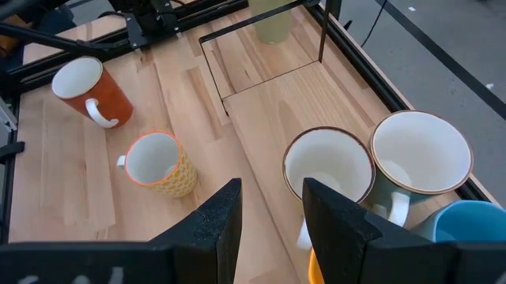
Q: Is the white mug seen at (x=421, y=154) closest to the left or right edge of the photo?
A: right
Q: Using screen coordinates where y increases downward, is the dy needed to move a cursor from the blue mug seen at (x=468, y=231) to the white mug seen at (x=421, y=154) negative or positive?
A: negative
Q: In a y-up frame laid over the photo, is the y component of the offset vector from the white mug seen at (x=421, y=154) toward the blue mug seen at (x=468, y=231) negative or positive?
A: negative
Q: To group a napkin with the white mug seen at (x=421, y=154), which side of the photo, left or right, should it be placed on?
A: right
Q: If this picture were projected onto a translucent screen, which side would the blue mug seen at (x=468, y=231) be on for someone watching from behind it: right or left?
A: left
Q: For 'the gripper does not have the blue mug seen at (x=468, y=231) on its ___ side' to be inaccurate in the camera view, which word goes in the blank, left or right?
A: right
